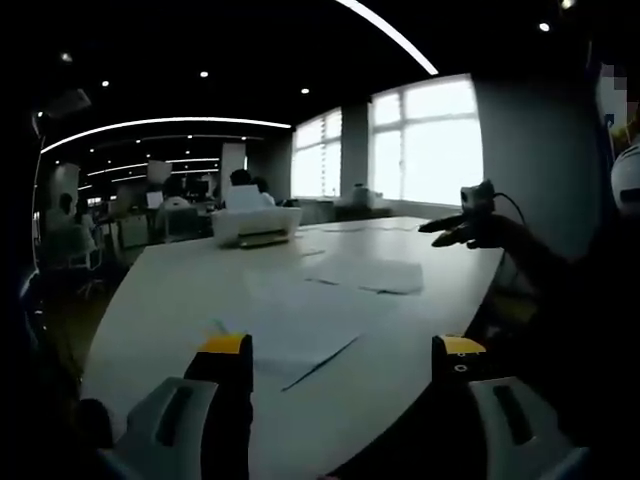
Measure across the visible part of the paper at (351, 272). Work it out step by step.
Physical span ≈ 32.8 cm
Opposite edges: (305, 268), (422, 280)
Apparent span = √((422 − 305)² + (280 − 268)²) = 118 px
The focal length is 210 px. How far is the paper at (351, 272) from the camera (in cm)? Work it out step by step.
Distance from the camera = focal length × physical span / apparent span = 210 × 32.8 / 118 = 58.4 cm
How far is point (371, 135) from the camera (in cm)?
288.7
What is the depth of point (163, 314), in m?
0.287
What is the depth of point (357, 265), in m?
0.635
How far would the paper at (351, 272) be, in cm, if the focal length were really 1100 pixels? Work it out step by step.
Distance from the camera = focal length × physical span / apparent span = 1100 × 32.8 / 118 = 305.8 cm
